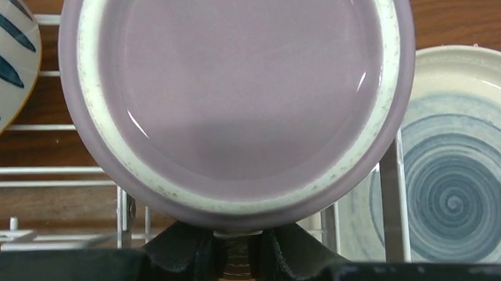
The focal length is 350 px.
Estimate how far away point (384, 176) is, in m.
0.207
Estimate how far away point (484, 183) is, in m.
0.209
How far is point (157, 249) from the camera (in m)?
0.080
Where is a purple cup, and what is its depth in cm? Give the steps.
Position in the image: (237, 66)
Edges: (62, 82), (412, 82)
Size in pixels = 412 - 62 = 350 px
True size ~ 8.4 cm
Distance = focal length * true size / size in pixels = 350 * 8.4 / 350 = 8.4 cm
